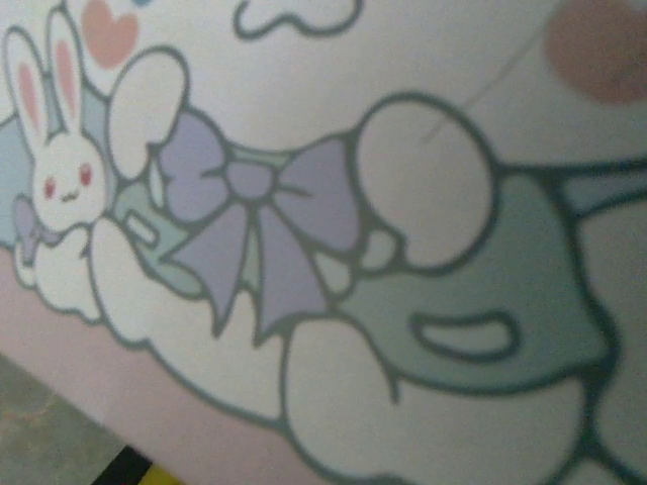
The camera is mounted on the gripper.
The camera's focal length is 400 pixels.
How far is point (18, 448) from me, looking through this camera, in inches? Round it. 13 in
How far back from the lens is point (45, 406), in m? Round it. 0.29 m
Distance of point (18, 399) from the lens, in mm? 320 mm
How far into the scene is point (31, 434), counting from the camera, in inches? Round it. 13 in
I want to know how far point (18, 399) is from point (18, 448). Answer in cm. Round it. 6 cm
